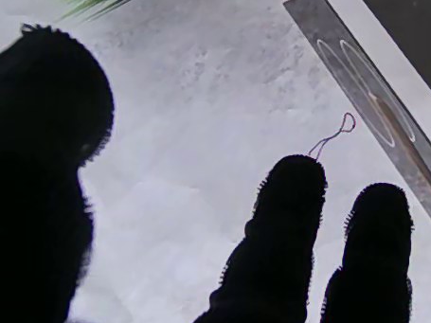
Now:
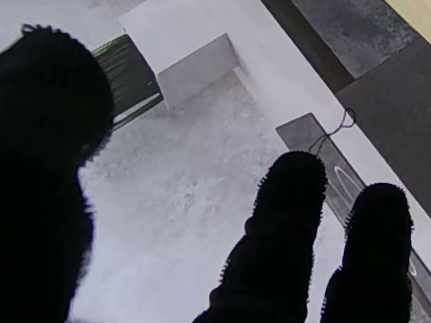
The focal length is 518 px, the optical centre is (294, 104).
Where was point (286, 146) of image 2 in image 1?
[293, 21]
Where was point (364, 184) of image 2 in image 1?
[367, 58]
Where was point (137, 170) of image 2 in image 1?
[147, 43]
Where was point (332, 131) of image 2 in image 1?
[338, 7]
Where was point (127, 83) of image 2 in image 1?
out of view
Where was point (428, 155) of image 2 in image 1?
out of view
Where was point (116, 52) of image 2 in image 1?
out of view
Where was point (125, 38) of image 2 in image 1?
out of view
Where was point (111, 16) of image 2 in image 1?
out of view
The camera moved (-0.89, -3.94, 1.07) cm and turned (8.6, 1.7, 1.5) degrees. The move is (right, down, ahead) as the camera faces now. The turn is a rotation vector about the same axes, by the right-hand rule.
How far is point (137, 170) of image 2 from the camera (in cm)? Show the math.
Match in image 1: (147, 43)
Lens distortion: small
With the camera's turn undone = (147, 43) rotated by (-8.6, -1.7, -1.5) degrees = (131, 125)
Parallax in y = 125 - 170 = -45 px
Pixels from centre = 125 - 104 = 21 px
Depth = (focal length · move down - pixels from centre · move ahead) / parallax = (518 · (-3.94) - 21 · 1.07) / (-45) = (-2040.92 - 22.47) / (-45) = -2063.39 / (-45) = 45.9 cm
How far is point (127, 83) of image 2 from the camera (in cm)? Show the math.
Match in image 1: out of view, so can't triangulate
Depth ≈ 48.9 cm
